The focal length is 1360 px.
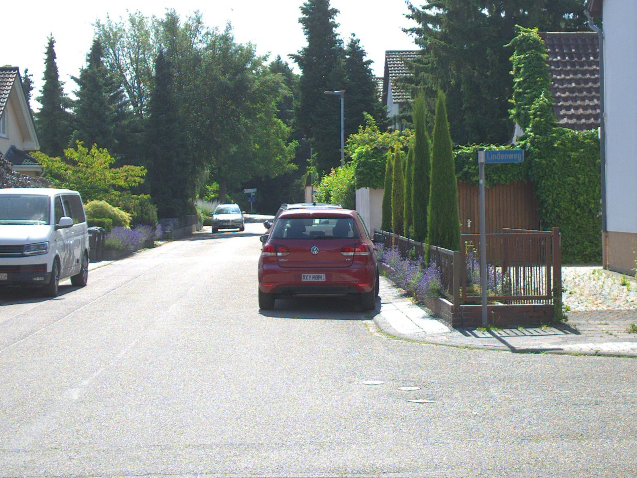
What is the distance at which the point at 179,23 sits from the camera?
67027 millimetres

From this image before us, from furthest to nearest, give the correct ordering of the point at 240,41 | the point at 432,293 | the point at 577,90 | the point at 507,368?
the point at 240,41
the point at 577,90
the point at 432,293
the point at 507,368

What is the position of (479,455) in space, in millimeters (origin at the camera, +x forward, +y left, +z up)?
(8358, -988, -1312)

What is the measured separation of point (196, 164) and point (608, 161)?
38.0m

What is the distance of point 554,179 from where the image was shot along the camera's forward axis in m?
30.9

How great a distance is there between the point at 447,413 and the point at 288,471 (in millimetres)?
2456

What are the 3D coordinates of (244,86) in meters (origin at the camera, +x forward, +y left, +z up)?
(68.79, 3.72, 7.64)

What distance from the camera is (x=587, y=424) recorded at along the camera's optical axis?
9.51 metres

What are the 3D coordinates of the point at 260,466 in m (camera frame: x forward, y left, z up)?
(8.01, 0.34, -1.33)

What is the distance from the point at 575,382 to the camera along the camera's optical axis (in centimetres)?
1181

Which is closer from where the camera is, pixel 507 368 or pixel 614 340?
pixel 507 368

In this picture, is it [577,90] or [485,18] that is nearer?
[577,90]

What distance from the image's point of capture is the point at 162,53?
68.8 metres

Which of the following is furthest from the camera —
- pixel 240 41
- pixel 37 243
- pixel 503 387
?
pixel 240 41

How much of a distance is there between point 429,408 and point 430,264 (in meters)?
10.2

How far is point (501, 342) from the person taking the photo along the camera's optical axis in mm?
15286

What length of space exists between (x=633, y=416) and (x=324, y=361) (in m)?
4.24

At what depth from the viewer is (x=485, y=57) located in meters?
56.5

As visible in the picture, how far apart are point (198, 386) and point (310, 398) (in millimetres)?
1192

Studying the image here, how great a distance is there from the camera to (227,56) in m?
69.8

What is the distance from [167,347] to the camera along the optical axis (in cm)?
1495

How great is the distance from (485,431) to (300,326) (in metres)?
8.34

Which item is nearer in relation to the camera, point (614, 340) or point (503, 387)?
point (503, 387)
